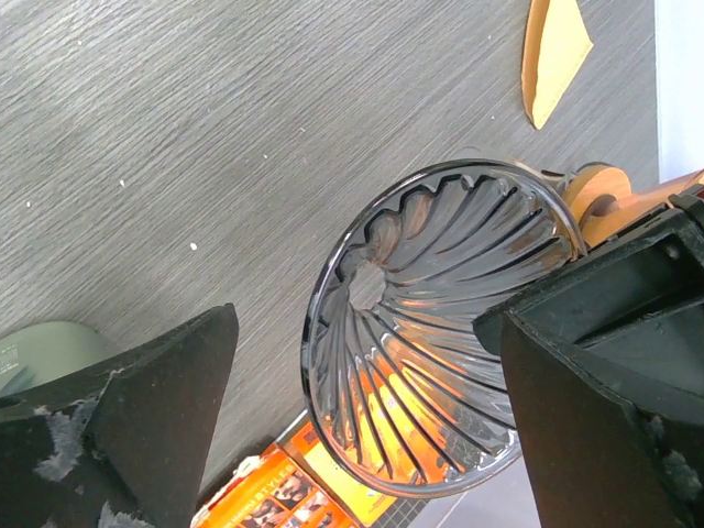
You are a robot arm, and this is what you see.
* **real distance the surface at (215, 227) to the surface at (196, 163) (cm):** 4.6
* **viewer distance to the surface at (215, 227) (cm):** 33.9
* **foreground pick, the surface at (196, 163) vs the surface at (696, 409):** surface at (696, 409)
